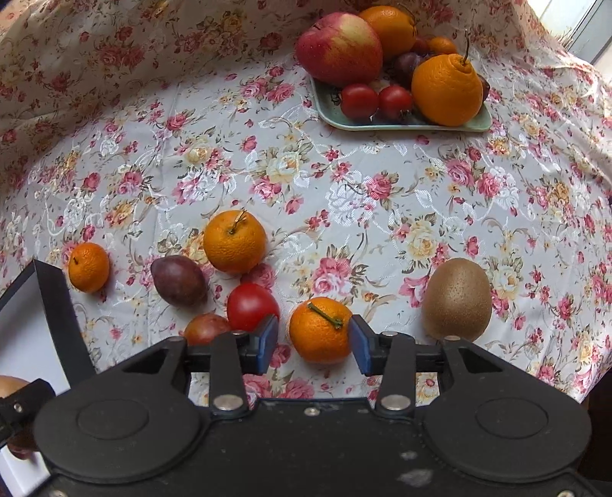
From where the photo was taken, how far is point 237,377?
0.217 ft

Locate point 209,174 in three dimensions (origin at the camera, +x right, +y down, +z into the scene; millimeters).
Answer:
(-88, -64, 222)

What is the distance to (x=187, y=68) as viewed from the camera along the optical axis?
250 millimetres

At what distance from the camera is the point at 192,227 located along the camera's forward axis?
208 millimetres

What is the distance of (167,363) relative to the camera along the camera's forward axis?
7.0cm

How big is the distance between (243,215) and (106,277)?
5.20 inches

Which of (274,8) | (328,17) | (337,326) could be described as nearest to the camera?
(337,326)

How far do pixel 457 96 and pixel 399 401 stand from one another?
239 mm

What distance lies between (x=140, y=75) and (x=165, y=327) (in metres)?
0.278

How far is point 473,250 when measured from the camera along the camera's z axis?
0.208m

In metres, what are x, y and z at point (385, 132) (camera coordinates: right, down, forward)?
(0.065, -0.108, 0.239)

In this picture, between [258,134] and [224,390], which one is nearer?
[224,390]

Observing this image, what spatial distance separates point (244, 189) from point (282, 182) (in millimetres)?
30

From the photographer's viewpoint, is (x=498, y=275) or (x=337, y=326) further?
(x=498, y=275)

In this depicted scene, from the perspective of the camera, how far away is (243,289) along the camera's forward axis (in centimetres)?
17.4

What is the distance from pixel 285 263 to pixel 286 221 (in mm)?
32

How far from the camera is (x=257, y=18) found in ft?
0.719

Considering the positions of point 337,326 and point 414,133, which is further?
point 414,133

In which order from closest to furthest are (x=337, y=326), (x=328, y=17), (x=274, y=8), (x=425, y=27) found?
(x=337, y=326), (x=328, y=17), (x=274, y=8), (x=425, y=27)

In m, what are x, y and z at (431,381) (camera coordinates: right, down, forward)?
(0.082, 0.091, 0.173)

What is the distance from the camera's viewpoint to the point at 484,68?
281 millimetres

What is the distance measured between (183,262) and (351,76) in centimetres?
20.0

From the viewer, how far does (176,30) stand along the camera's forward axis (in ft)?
0.668
